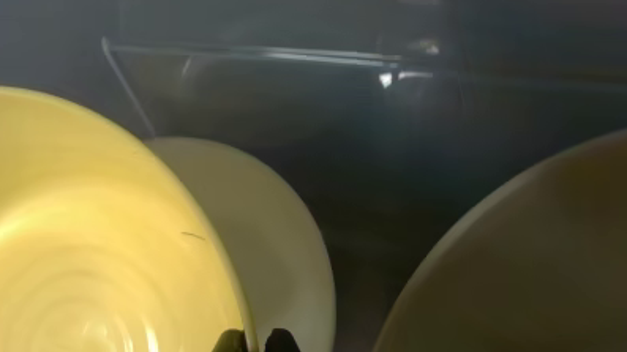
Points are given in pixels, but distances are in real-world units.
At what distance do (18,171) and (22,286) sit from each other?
3.5 centimetres

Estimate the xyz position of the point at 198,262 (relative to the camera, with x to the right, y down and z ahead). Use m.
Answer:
(-0.030, 0.023, 0.131)

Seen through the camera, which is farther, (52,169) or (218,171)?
(218,171)

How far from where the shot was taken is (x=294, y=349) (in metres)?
0.083

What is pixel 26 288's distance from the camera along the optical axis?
0.468 feet

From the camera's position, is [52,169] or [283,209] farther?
[283,209]

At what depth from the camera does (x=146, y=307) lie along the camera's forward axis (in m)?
0.136

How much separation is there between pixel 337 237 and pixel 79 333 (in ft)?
0.354

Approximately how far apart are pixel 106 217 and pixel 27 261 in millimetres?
30

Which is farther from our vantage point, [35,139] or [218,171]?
[218,171]

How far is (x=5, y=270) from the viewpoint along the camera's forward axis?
0.145 metres

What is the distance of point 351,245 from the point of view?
0.211m

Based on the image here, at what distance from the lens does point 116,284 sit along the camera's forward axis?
5.44 inches

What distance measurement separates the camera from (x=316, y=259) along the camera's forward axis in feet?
0.552

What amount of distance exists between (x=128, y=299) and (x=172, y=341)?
0.058ft

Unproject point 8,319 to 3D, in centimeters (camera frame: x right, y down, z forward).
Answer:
(-9.2, 4.3, 14.3)

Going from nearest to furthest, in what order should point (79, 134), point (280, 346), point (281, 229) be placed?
point (280, 346) < point (79, 134) < point (281, 229)

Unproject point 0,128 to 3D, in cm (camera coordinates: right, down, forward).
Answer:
(-8.7, -1.3, 13.3)

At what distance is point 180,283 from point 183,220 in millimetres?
17

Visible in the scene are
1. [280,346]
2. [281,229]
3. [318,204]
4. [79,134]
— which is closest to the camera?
[280,346]

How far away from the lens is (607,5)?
243 mm

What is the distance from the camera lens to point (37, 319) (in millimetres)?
141

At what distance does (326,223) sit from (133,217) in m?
0.095
